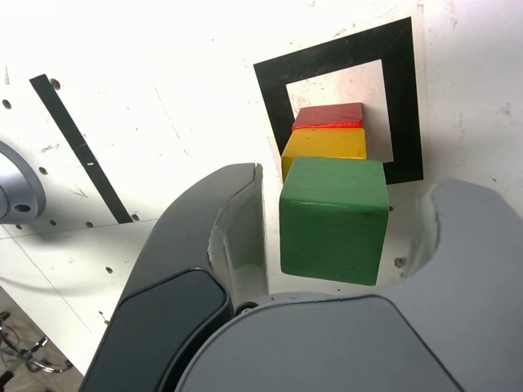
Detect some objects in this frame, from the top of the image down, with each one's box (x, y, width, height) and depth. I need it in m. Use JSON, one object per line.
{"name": "red wooden block", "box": [292, 103, 71, 28], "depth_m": 0.191}
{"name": "yellow wooden block", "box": [282, 128, 85, 52], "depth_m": 0.165}
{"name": "silver metal cylinder", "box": [0, 142, 46, 82], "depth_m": 0.320}

